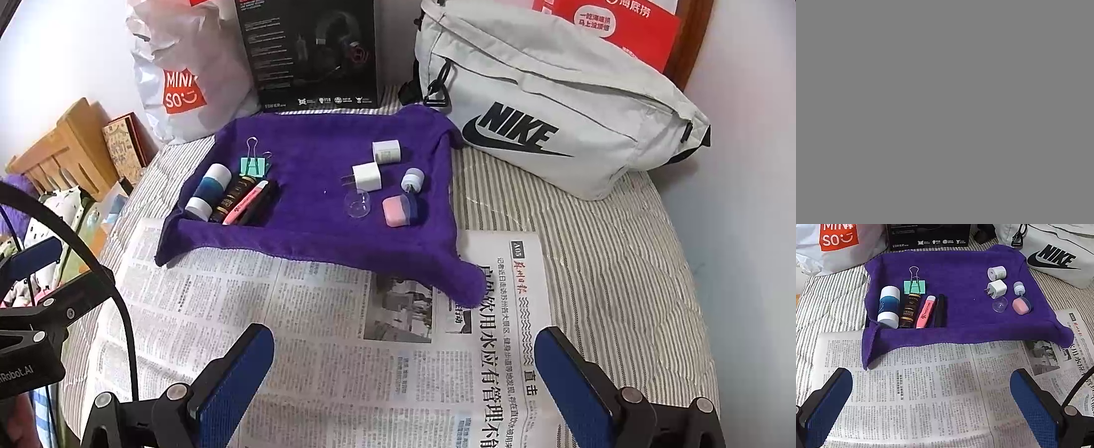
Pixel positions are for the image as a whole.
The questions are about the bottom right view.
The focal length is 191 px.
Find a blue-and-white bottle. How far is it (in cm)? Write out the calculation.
Location: (888, 305)
Endpoints: (879, 305), (899, 308)
Span in pixels = √((899 - 879)² + (308 - 305)²) = 20 px
Actual span ≈ 3.4 cm
Distance = focal length · actual span / span in pixels = 191 · 3.4 / 20 = 32.5 cm
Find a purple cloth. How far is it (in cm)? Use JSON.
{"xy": [959, 283], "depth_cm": 39.1}
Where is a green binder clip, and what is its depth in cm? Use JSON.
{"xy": [914, 285], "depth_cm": 36.5}
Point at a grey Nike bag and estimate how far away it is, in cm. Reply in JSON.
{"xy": [1059, 236], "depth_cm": 34.5}
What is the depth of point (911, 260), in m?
0.407
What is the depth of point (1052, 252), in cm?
36.3
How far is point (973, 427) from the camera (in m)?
0.224
